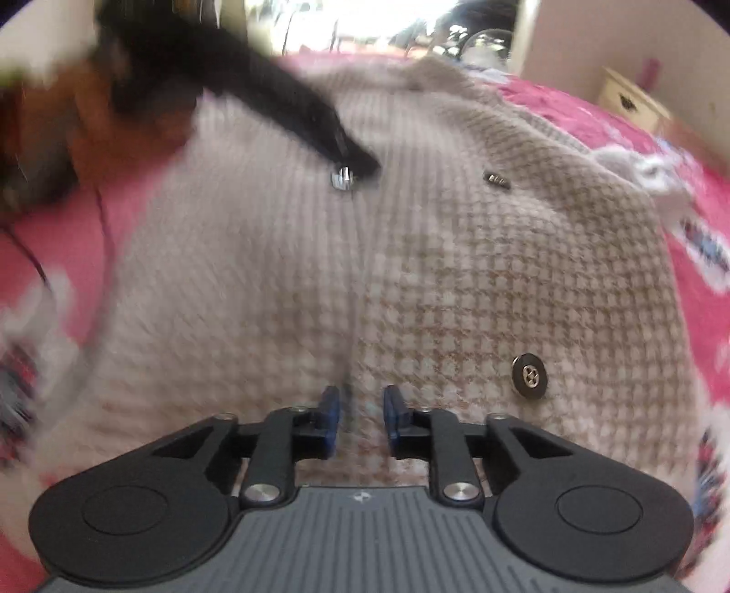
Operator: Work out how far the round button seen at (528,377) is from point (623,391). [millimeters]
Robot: 74 mm.
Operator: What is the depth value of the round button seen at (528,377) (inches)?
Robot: 6.7 in.
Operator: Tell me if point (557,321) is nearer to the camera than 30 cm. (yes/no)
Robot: Yes.
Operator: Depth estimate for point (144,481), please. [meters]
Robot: 0.050 m.
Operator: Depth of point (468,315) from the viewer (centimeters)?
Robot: 18.4 cm.
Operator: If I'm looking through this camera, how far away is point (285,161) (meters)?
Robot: 0.271 m.
